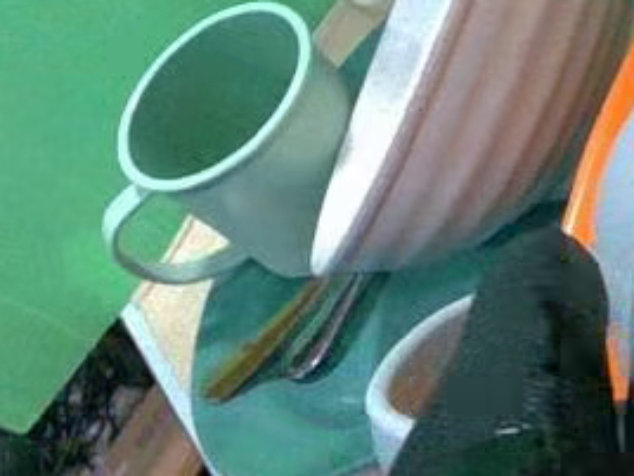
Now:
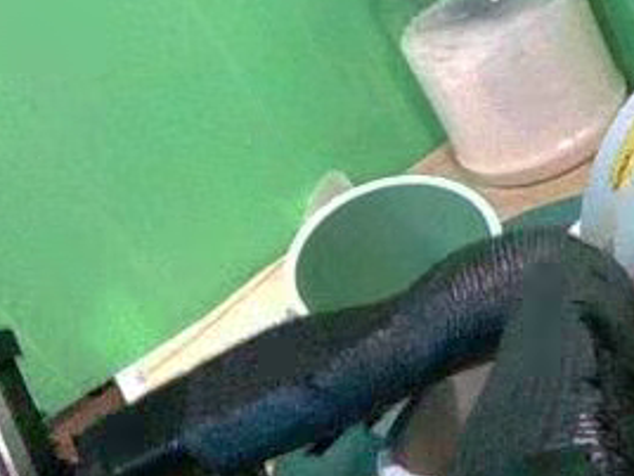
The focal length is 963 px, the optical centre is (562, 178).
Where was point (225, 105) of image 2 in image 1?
[106, 18]
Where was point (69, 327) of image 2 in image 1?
[48, 276]
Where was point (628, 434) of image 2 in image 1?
on the gripper
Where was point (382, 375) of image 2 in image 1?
moved
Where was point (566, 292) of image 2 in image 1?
on the gripper
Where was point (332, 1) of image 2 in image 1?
out of view
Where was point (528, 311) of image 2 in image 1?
on the gripper
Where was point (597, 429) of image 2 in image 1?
on the gripper
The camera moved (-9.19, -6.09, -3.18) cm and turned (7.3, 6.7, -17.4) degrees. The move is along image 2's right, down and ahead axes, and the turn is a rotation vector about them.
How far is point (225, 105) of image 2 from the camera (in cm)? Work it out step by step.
In image 1: (106, 18)
Lens distortion: small
With the camera's turn undone = (106, 18) rotated by (-7.3, -6.7, 17.4) degrees = (28, -16)
Parallax in x = 28 - 225 = -197 px
Pixels from centre = 28 - 562 = -534 px
Depth = (focal length * move right - pixels from centre * move ahead) / parallax = (963 * (-9.19) - (-534) * (-3.18)) / (-197) = (-8849.97 - 1698.12) / (-197) = -10548.09 / (-197) = 53.5 cm
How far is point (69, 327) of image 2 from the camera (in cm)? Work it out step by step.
In image 1: (48, 276)
Lens distortion: small
With the camera's turn undone = (48, 276) rotated by (-7.3, -6.7, 17.4) degrees = (-138, 221)
Parallax in x = -138 - 69 = -207 px
Pixels from centre = -138 - 562 = -700 px
Depth = (focal length * move right - pixels from centre * move ahead) / parallax = (963 * (-9.19) - (-700) * (-3.18)) / (-207) = (-8849.97 - 2226) / (-207) = -11075.97 / (-207) = 53.5 cm
